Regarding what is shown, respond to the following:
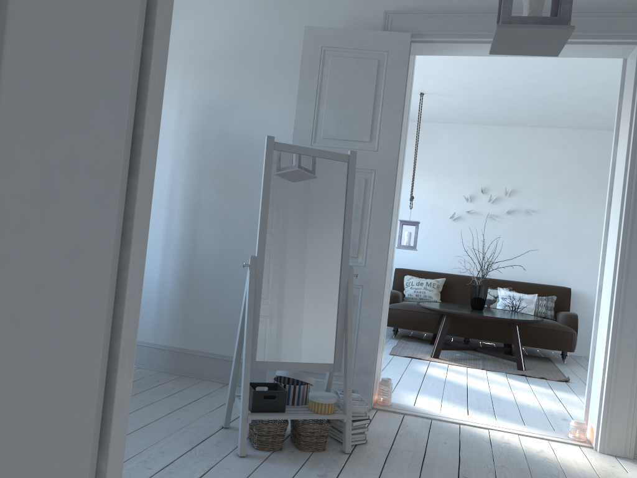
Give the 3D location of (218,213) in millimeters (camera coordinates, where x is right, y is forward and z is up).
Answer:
(-689, 3785, 247)

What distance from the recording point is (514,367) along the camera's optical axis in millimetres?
5501

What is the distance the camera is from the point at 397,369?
4.79 metres

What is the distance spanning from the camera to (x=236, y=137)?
12.4ft

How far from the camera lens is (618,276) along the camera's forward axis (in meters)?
3.09

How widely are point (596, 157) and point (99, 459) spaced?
23.8 feet

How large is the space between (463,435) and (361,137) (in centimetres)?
186

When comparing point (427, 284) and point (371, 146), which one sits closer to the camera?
point (371, 146)

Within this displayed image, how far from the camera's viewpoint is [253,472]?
2322mm

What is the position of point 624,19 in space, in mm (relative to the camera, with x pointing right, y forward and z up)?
(1730, 3121, 1298)

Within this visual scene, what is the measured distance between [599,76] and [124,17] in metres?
5.31

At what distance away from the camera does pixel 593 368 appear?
134 inches

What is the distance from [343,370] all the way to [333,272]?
87cm

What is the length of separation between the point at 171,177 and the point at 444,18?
2.09 meters

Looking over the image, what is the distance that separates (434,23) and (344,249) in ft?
5.29

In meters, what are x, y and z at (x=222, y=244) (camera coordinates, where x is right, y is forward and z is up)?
(-0.66, 3.77, 0.03)

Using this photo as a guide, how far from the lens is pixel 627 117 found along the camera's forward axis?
3184mm

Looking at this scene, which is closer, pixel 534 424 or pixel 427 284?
pixel 534 424

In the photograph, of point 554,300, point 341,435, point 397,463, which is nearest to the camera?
point 397,463

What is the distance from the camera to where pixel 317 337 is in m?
2.76

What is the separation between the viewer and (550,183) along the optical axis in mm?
6963

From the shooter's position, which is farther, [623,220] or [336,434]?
[623,220]

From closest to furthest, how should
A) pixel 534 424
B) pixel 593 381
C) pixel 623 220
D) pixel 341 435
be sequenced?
pixel 341 435
pixel 623 220
pixel 593 381
pixel 534 424
